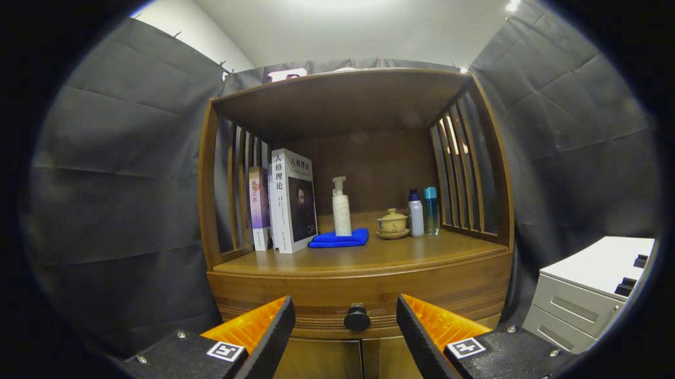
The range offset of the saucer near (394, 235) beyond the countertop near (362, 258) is fourteen centimetres.
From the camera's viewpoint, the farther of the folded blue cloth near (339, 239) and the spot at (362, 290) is the folded blue cloth near (339, 239).
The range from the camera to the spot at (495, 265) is twenty-five centimetres.
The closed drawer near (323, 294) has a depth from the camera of twenty-seven centimetres.
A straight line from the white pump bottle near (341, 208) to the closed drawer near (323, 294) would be twenty-eight centimetres long.
